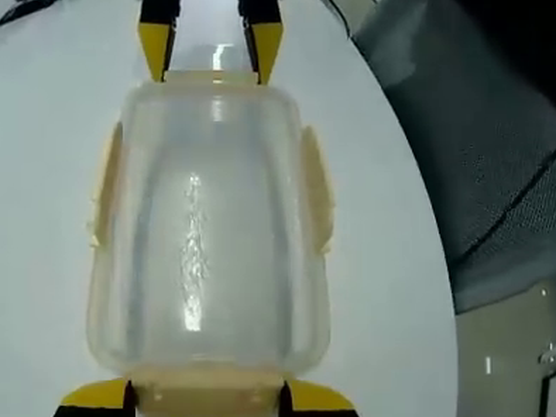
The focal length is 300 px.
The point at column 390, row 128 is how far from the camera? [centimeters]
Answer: 32.7
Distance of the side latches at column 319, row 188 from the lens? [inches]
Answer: 5.7
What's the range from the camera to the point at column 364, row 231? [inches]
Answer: 9.7
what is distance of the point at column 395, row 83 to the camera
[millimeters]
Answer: 406
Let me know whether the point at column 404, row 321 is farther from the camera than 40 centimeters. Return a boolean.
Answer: false
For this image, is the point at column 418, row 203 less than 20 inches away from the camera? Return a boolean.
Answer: true
